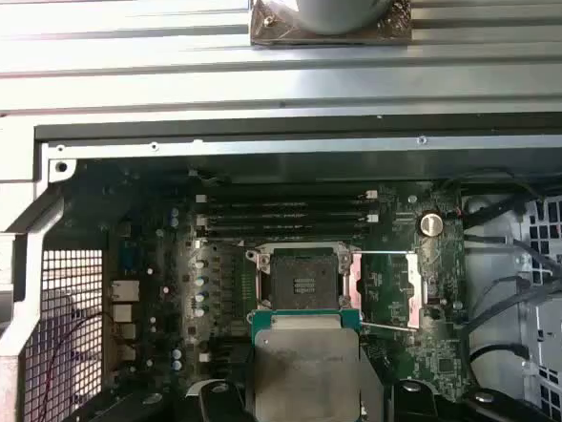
Measured from the camera, the closer of the cover at (x=411, y=291) and the surface at (x=112, y=179) is the surface at (x=112, y=179).
The photo places the board at (x=171, y=296) at a depth of 336 mm.
The depth at the surface at (x=172, y=47) is 384 mm.
From the viewpoint of this photo, the surface at (x=281, y=48) is 379 mm away.
From the camera's viewpoint, the farther of the surface at (x=480, y=411) and the surface at (x=43, y=52) is the surface at (x=43, y=52).
